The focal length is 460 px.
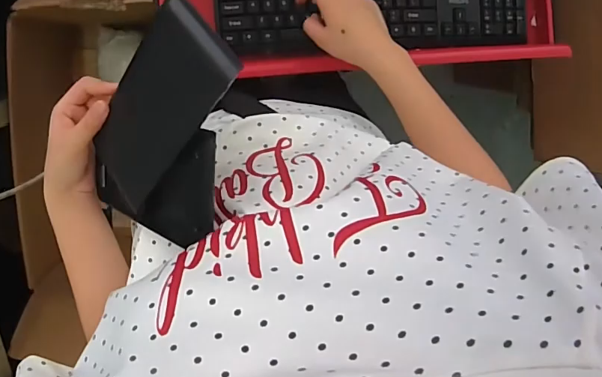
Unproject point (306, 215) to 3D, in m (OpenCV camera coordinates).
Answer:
(0.003, 0.016, 0.262)

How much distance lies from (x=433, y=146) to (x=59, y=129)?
0.336 metres

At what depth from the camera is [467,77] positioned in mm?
1273

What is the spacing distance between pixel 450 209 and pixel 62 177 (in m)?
0.310

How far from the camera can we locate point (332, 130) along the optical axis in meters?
0.404

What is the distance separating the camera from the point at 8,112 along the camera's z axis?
805 mm

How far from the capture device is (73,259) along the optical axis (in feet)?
1.261

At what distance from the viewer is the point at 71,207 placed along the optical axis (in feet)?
1.217

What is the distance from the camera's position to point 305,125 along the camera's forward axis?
0.402 metres

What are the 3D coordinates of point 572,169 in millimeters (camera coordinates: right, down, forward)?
(204, -4, 301)

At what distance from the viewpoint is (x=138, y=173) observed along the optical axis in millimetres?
336

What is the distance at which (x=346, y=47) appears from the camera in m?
0.443

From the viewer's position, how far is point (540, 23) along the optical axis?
1.956 feet

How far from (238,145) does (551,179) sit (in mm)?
257

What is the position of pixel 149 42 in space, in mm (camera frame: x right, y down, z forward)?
(-108, -104, 307)
